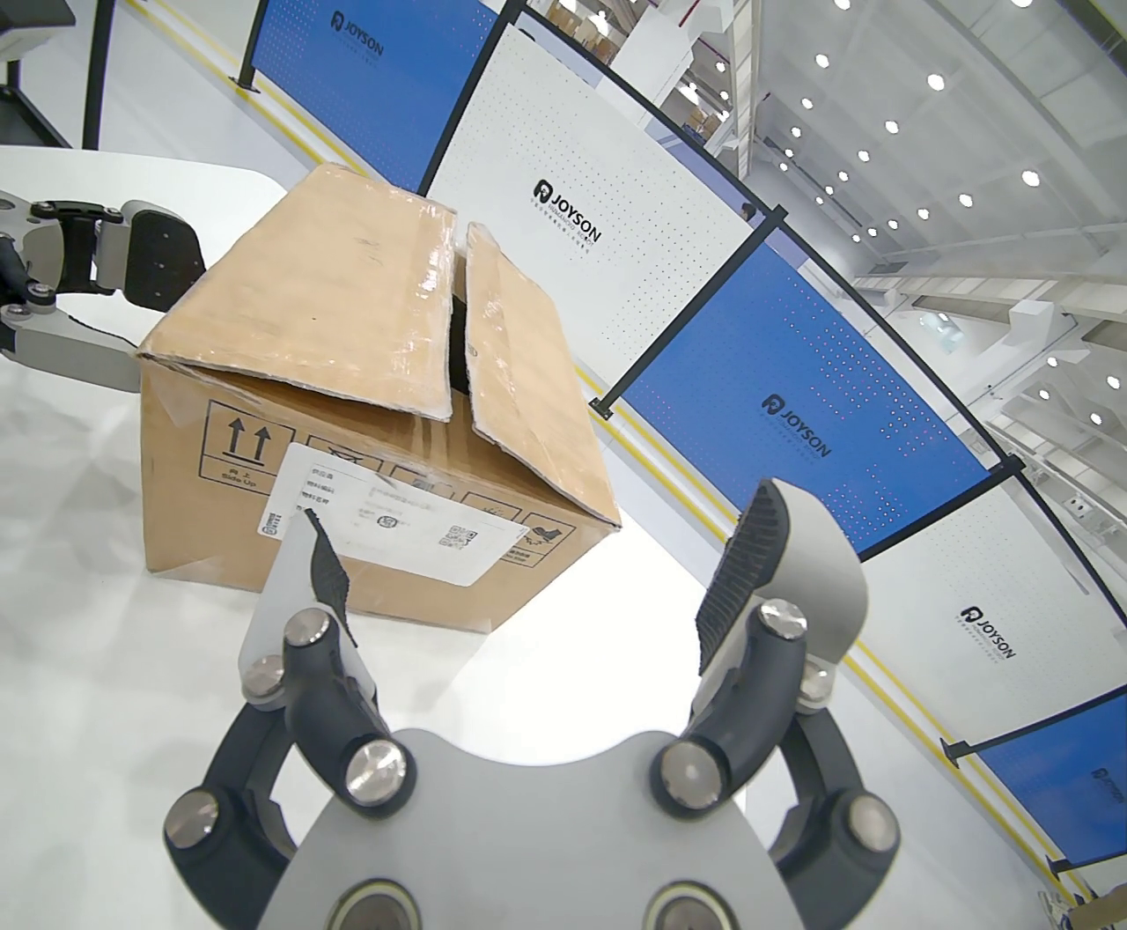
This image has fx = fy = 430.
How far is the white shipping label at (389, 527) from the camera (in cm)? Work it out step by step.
Actual span ≈ 13.8 cm
Endpoints: (273, 486), (493, 564)
Span in pixels = √((493 - 273)² + (564 - 486)²) = 233 px
Distance = focal length × actual span / span in pixels = 430 × 13.8 / 233 = 25.5 cm
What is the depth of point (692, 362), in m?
2.082
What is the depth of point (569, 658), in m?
0.406
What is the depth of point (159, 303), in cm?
24.2
